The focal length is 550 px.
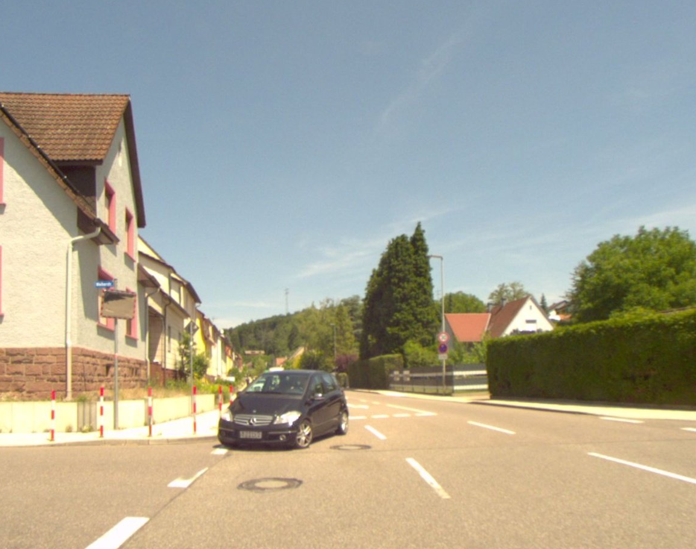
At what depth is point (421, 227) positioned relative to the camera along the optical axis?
167 feet

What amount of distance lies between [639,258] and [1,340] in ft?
199

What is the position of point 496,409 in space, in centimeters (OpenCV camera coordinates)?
(517, 488, 1973)

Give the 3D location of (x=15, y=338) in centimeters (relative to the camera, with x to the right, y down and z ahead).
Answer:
(-828, 155, 1275)

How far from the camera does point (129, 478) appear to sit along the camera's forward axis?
25.0ft

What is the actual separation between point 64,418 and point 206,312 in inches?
1557

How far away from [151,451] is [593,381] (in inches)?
571

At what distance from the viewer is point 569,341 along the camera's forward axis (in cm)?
2001

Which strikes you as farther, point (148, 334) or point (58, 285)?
point (148, 334)

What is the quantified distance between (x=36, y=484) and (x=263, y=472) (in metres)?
3.33

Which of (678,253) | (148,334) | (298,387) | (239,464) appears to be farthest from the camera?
(678,253)

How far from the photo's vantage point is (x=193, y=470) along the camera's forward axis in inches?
334

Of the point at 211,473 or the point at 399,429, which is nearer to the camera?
the point at 211,473

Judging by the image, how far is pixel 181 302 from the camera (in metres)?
32.9

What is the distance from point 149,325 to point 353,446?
13710 mm

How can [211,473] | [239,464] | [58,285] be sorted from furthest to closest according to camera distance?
1. [58,285]
2. [239,464]
3. [211,473]

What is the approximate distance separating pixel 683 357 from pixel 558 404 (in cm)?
446

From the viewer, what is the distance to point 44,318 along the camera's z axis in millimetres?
12945

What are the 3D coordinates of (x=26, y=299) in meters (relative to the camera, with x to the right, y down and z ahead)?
(-8.06, 0.62, 12.99)

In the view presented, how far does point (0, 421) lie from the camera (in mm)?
11480

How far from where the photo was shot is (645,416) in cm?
1550

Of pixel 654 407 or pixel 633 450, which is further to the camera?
pixel 654 407

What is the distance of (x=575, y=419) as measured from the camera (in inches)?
596
